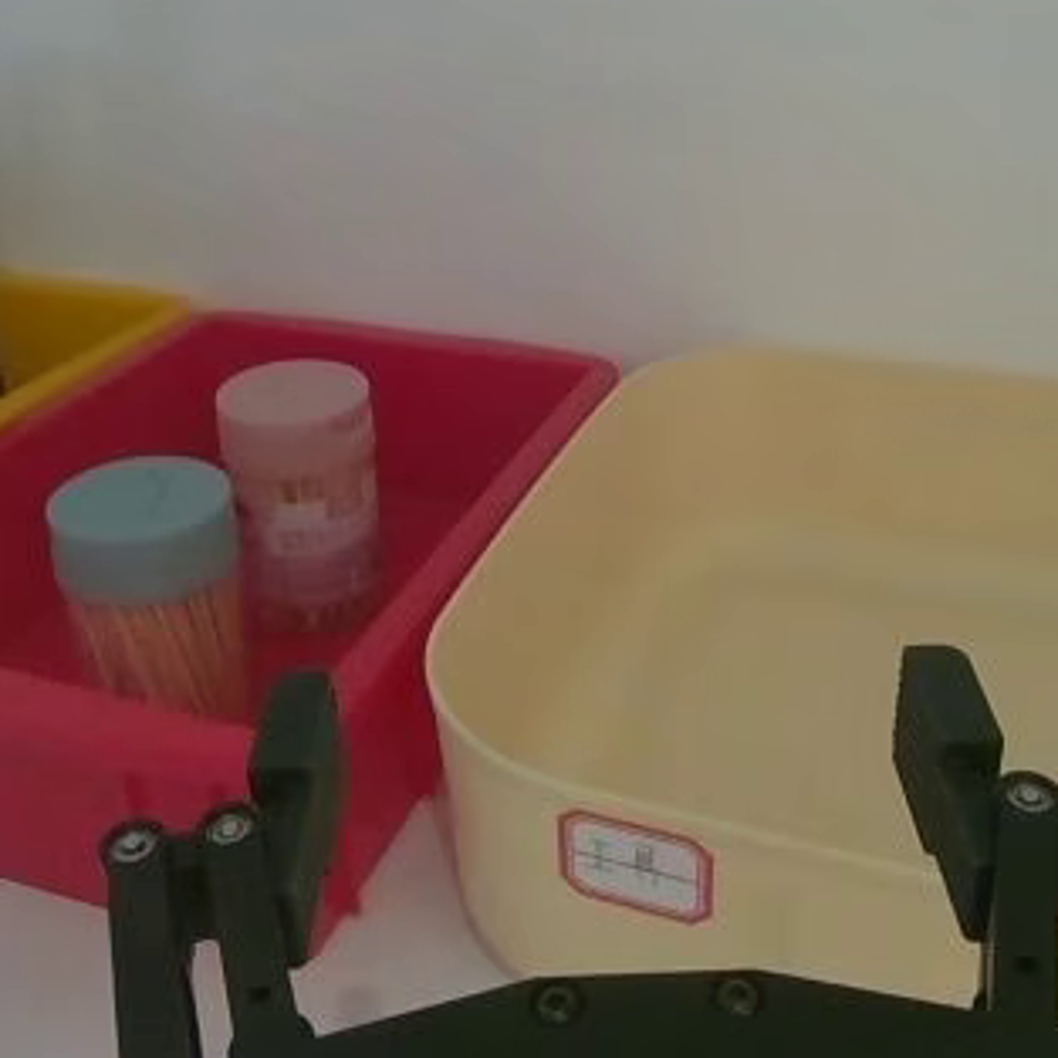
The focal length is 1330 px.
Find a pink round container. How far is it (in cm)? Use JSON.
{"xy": [292, 417], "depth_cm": 41.1}
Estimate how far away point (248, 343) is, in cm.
51.8
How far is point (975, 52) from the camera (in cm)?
41.4
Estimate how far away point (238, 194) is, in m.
0.522
